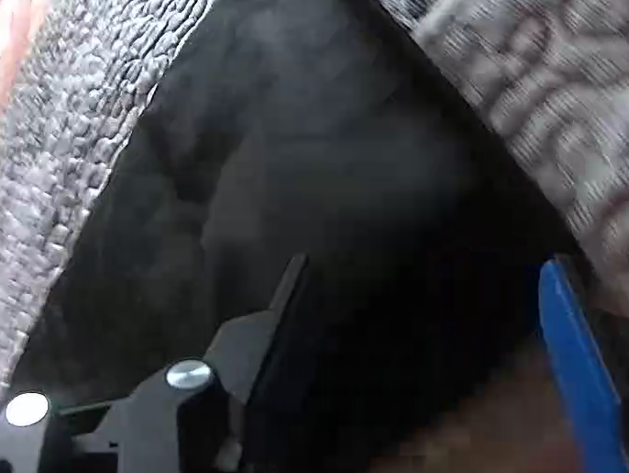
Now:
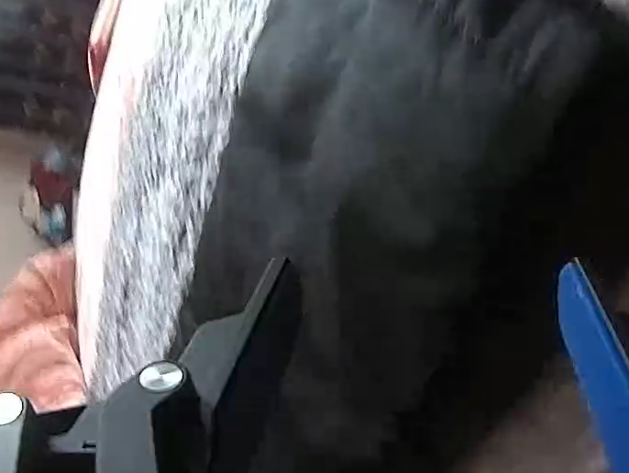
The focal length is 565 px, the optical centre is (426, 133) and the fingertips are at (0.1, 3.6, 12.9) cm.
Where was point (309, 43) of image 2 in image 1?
[223, 90]
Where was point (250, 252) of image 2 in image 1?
[133, 268]
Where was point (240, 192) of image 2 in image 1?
[130, 208]
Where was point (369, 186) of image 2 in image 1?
[259, 253]
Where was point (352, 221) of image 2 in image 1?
[238, 279]
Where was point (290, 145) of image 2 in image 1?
[187, 186]
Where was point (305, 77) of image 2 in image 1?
[213, 125]
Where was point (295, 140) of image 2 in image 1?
[193, 184]
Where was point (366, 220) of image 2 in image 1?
[251, 282]
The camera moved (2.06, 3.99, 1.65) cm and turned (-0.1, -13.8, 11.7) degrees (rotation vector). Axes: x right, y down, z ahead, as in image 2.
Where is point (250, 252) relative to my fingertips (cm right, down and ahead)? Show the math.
Same point in image 1: (133, 268)
Lens distortion: too large to triangulate
Depth by eye ≈ 27.2 cm
Right of the camera ≈ -8.9 cm
Down from the camera ≈ 6.0 cm
From the fingertips = (right, down, depth) - fingertips = (-8.9, 6.0, 27.2) - (0.1, 3.6, 12.9) = (-9.0, 2.4, 14.3) cm
Is that point where the fingertips would close? no
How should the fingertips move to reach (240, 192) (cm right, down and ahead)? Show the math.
Same point in image 1: (130, 208)
Lens distortion: too large to triangulate
Depth by eye ≈ 29.1 cm
Right of the camera ≈ -10.0 cm
Down from the camera ≈ 3.2 cm
From the fingertips = (right, down, depth) - fingertips = (-10.0, 3.2, 29.1) - (0.1, 3.6, 12.9) = (-10.1, -0.4, 16.2) cm
Is that point where the fingertips would close? no
